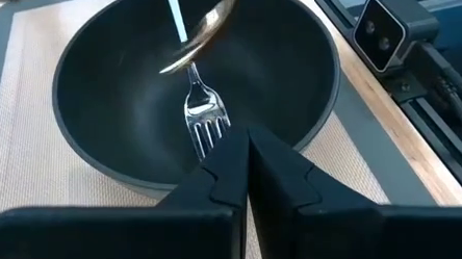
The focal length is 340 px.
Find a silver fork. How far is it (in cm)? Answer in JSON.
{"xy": [206, 115], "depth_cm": 21.9}
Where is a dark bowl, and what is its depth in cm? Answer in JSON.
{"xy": [268, 61], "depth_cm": 23.3}
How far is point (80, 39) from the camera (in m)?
0.204
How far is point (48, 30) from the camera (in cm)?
32.9
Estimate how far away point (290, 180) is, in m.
0.068
